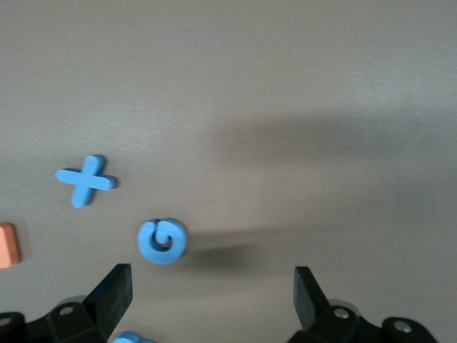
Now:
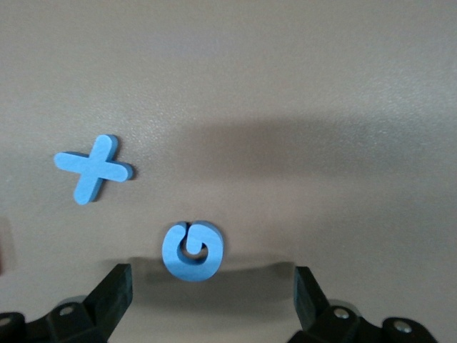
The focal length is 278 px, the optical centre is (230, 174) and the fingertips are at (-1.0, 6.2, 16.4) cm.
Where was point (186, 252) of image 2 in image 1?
[157, 242]
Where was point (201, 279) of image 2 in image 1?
[169, 262]
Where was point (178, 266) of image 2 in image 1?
[151, 252]
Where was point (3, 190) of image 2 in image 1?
[19, 197]
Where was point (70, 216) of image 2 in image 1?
[69, 216]
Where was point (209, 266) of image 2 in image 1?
[174, 251]
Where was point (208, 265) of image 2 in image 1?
[173, 251]
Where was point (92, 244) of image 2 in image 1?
[87, 237]
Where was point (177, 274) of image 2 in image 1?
[151, 259]
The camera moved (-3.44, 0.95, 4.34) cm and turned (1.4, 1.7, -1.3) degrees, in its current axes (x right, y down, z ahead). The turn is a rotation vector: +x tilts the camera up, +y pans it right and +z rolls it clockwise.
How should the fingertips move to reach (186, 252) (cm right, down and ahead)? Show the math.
Match in image 1: (157, 242)
Lens distortion: small
Without the rotation = (157, 242) rotated by (-1.4, -1.7, 1.3) degrees = (146, 248)
Disparity in x = 146 - 186 = -40 px
Pixels from centre = 146 - 230 = -84 px
Depth = (focal length * move right - pixels from centre * move ahead) / disparity = (278 * (-3.44) - (-84) * 4.34) / (-40) = (-956.32 - (-364.56)) / (-40) = -591.76 / (-40) = 14.8 cm
Right of the camera = (x - centre x) * depth / focal length = (186 - 230) * 14.8 / 278 = -2.3 cm
Down from the camera = (y - centre y) * depth / focal length = (252 - 174) * 14.8 / 278 = 4.2 cm
From the fingertips = (right, down, depth) - fingertips = (-2.3, 4.2, 14.8) - (-1.0, 6.2, 16.4) = (-1.3, -2.0, -1.6) cm
Would the fingertips close on that exact spot? no
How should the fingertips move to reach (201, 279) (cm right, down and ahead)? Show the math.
Match in image 1: (169, 262)
Lens distortion: small
Without the rotation = (169, 262) rotated by (-1.4, -1.7, 1.3) degrees = (158, 269)
Disparity in x = 158 - 201 = -43 px
Pixels from centre = 158 - 230 = -72 px
Depth = (focal length * move right - pixels from centre * move ahead) / disparity = (278 * (-3.44) - (-72) * 4.34) / (-43) = (-956.32 - (-312.48)) / (-43) = -643.84 / (-43) = 15.0 cm
Right of the camera = (x - centre x) * depth / focal length = (201 - 230) * 15.0 / 278 = -1.6 cm
Down from the camera = (y - centre y) * depth / focal length = (279 - 174) * 15.0 / 278 = 5.7 cm
From the fingertips = (right, down, depth) - fingertips = (-1.6, 5.7, 15.0) - (-1.0, 6.2, 16.4) = (-0.6, -0.5, -1.4) cm
Would the fingertips close on that exact spot? yes
